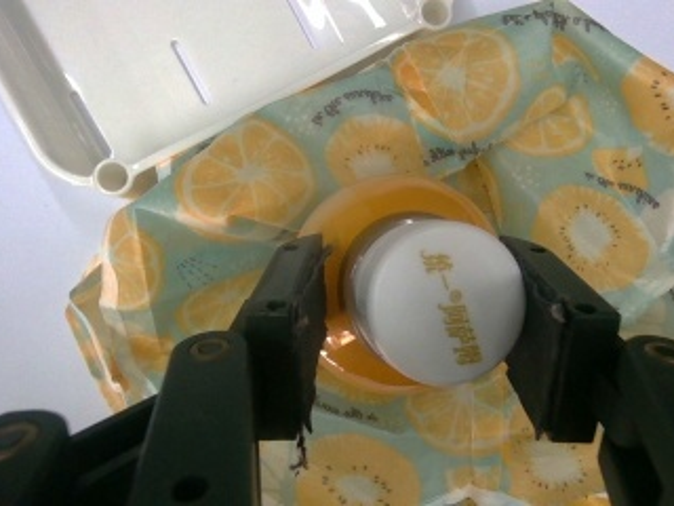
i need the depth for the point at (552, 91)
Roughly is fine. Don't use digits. Nineteen centimetres
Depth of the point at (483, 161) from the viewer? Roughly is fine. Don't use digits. Twenty centimetres
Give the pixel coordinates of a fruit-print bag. (632, 230)
